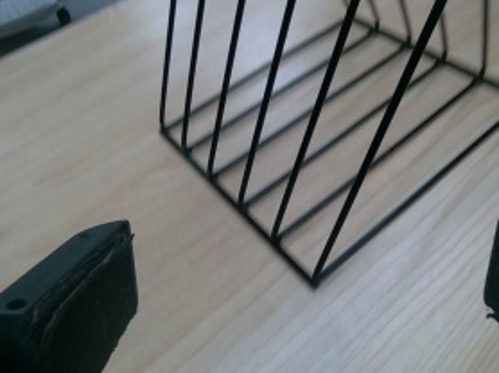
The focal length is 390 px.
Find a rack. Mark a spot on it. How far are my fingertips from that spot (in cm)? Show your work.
Where the fingertips would meet: at (301, 239), depth ≈ 11.4 cm
Rack: at (261, 140), depth ≈ 26.0 cm
Forward = object depth − fingertip depth = 26.0 − 11.4 = 14.6 cm
Right of the fingertips ≈ -1.4 cm
Down from the fingertips ≈ -5.6 cm
Distance = √(forward² + right² + down²) = √(14.6² + (-1.4)² + (-5.6)²) = 15.7 cm
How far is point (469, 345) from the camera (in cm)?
17.3
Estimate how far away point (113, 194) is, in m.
0.251
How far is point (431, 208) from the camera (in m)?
0.215
